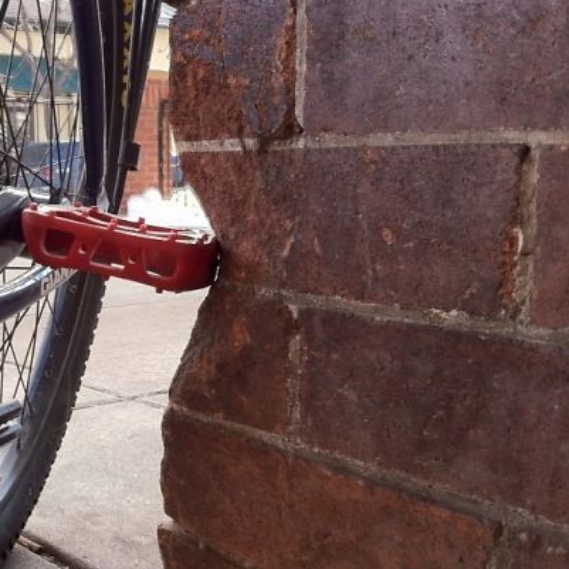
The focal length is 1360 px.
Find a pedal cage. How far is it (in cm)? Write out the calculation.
Position in the image: (121, 247)
Opposite edges: (21, 226), (217, 267)
Apparent size = √((217 - 21)² + (267 - 226)²) = 200 px
Real size ≈ 9.5 cm
Distance from the camera = focal length × real size / apparent size = 1360 × 9.5 / 200 = 64.6 cm
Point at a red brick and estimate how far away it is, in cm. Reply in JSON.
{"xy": [335, 537], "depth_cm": 62.2}
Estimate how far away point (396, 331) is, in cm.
59.3
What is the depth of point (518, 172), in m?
0.556
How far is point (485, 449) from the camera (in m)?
0.574
